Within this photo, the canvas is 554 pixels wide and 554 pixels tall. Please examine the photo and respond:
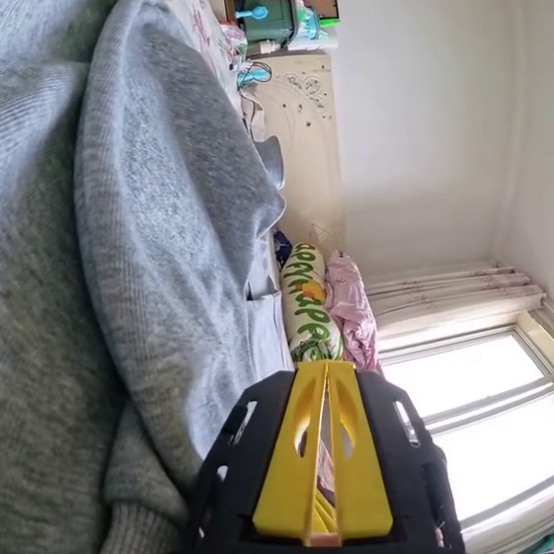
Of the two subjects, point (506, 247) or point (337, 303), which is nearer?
point (337, 303)

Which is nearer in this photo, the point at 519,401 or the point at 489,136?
the point at 519,401

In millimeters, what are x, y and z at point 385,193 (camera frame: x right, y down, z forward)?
(954, -813, 2443)

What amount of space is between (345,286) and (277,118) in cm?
137.1

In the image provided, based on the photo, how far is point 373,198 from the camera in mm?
2462

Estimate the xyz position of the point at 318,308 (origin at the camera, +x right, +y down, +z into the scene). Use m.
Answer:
(0.240, 0.180, 1.611)

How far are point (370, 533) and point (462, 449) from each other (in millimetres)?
2131

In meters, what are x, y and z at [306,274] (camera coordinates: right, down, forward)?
(0.199, -0.023, 1.907)

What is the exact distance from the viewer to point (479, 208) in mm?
2502

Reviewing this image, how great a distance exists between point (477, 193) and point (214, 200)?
3136 millimetres

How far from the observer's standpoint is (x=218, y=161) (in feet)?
0.742

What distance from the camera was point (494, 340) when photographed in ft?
6.912

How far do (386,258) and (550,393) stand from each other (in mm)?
2039

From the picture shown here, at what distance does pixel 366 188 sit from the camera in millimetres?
2418

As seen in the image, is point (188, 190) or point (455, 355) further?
point (455, 355)

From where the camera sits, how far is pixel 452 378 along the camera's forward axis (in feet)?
6.203

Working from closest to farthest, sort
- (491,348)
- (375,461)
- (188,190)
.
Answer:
(375,461) < (188,190) < (491,348)

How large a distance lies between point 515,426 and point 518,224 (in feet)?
7.306

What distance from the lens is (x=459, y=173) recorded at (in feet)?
7.660

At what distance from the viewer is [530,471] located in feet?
3.397

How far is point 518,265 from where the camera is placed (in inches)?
96.83

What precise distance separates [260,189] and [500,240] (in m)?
3.588

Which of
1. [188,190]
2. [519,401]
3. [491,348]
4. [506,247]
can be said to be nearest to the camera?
[188,190]
